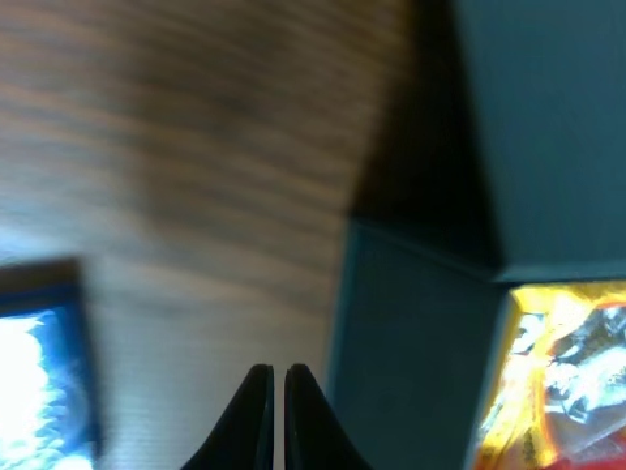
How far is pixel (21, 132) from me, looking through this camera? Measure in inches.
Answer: approximately 5.0 in
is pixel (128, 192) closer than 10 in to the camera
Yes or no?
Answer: yes
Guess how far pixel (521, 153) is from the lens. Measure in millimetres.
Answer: approximately 115 mm
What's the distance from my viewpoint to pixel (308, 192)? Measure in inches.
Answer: approximately 6.7 in
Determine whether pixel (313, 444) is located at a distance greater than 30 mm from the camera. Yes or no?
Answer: yes
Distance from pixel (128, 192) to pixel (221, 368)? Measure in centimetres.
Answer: approximately 8.2 cm
